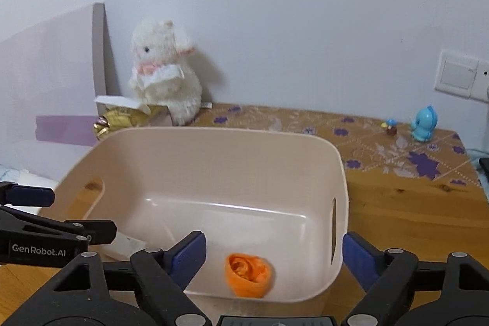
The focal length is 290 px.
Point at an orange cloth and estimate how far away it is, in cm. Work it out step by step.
Position in the image: (249, 273)
Edge pixels: (224, 274), (272, 278)
Apparent size = √((272 − 224)² + (278 − 274)²) = 48 px
True size ≈ 5.0 cm
Depth = focal length × true size / apparent size = 290 × 5.0 / 48 = 30.2 cm
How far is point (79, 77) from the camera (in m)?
0.603
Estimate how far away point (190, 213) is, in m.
0.386
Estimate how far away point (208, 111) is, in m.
0.636
